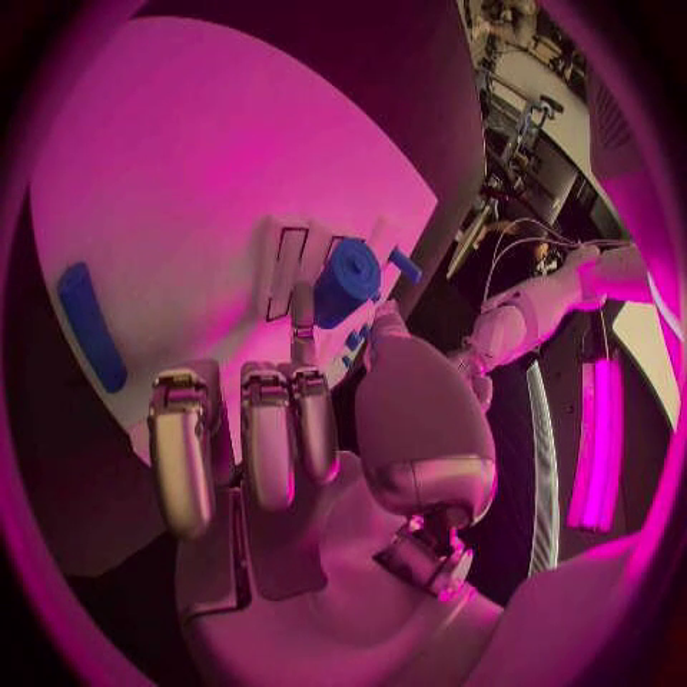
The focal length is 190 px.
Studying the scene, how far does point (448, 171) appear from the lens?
8.58 inches

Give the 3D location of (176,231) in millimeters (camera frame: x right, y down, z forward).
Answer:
(-70, -39, 60)

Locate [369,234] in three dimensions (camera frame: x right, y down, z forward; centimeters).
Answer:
(3.0, -8.4, 17.2)

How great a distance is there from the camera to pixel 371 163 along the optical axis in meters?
0.12

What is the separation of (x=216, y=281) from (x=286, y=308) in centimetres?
5.2

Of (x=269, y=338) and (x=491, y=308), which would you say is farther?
(x=491, y=308)

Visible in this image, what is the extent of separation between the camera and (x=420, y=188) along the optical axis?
18.9 centimetres

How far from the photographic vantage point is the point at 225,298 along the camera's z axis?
102 millimetres

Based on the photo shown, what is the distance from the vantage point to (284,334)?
0.17 m

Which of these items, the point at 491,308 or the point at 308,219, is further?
the point at 491,308

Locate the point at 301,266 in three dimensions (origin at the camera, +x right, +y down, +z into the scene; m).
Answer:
(-0.023, -0.039, 0.116)

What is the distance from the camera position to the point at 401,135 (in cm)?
11.7

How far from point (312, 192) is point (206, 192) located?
6.2cm

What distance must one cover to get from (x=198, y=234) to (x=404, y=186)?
0.18 m

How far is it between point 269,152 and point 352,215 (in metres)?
0.08

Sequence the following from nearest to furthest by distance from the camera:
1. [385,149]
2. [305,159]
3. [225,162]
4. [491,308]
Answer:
[225,162] → [305,159] → [385,149] → [491,308]

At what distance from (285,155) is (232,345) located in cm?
10.6

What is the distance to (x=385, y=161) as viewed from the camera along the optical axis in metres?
0.13

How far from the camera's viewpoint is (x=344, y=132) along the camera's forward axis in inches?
3.48

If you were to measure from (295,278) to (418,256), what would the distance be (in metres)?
0.31

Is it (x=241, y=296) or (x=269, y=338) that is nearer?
(x=241, y=296)

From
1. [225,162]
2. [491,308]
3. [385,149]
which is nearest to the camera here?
[225,162]

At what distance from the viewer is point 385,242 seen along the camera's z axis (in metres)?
0.20
